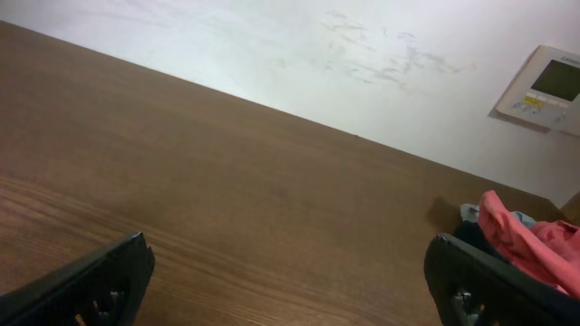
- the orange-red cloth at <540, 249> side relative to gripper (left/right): right
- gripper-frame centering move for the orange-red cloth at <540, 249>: right: 27.2 cm; down: 14.6 cm
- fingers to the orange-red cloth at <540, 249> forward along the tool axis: 17.7 cm
